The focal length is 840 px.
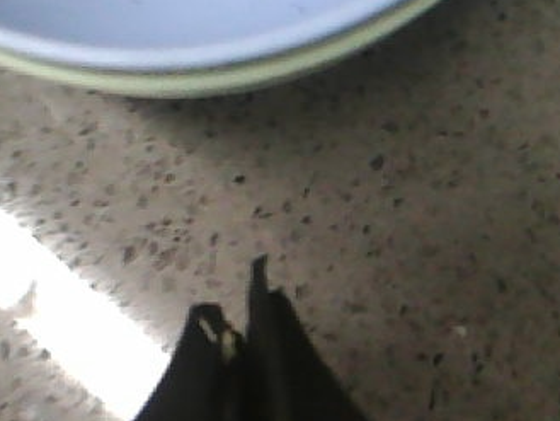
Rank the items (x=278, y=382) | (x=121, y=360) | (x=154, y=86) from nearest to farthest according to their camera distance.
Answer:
(x=278, y=382), (x=154, y=86), (x=121, y=360)

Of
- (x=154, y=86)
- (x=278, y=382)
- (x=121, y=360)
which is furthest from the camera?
(x=121, y=360)

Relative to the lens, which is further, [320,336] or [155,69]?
[320,336]

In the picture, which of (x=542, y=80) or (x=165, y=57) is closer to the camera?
(x=165, y=57)

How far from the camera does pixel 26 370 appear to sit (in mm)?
166

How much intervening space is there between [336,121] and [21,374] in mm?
80

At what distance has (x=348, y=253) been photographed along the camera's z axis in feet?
0.551

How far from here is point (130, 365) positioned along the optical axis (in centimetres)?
16.6

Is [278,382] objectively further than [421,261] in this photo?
No

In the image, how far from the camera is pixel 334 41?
11.1 cm

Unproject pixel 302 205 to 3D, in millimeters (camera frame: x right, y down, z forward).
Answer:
(4, -1, 169)

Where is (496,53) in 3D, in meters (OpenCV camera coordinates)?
(0.044, -0.032, 0.172)

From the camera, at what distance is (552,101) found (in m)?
0.171

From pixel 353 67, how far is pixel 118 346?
0.241ft

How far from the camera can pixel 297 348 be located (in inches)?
3.91

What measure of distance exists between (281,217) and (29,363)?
0.189ft

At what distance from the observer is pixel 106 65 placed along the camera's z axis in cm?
10.8

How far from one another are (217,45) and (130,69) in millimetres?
12

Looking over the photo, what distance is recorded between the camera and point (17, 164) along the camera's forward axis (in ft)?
0.561

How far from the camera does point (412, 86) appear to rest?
0.171 metres

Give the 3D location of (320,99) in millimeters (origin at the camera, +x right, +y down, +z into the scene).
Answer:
(8, -23, 171)

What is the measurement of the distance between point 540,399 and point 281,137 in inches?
2.73

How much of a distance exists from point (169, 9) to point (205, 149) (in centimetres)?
3.2
